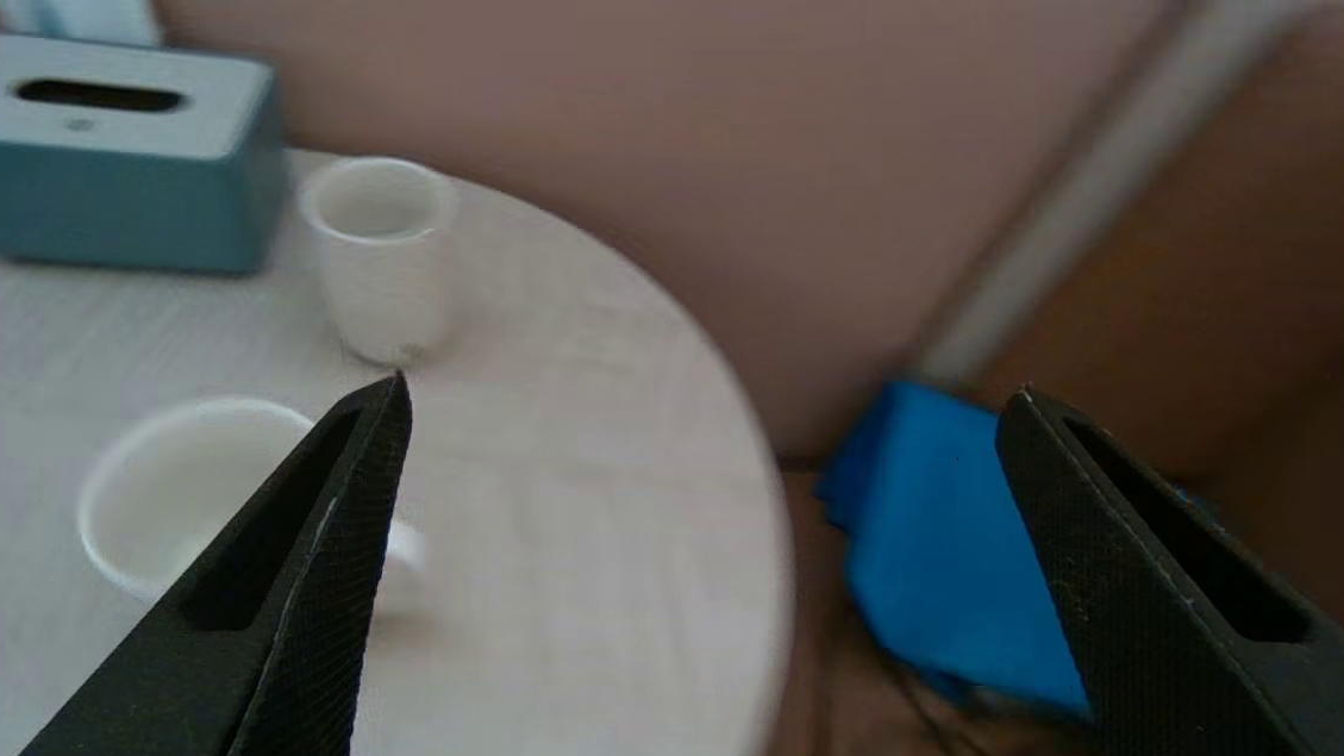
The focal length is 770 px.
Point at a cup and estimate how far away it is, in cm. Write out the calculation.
Location: (375, 200)
Opposite edges: (377, 157), (377, 362)
Apparent span = 362 - 157 = 205 px
Physical span ~ 11.4 cm
Distance = focal length * physical span / apparent span = 770 * 11.4 / 205 = 42.8 cm
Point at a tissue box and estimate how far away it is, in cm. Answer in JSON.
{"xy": [95, 147], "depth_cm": 40.1}
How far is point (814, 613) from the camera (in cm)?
71.0
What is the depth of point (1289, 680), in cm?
7.0
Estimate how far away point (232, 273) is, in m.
0.479
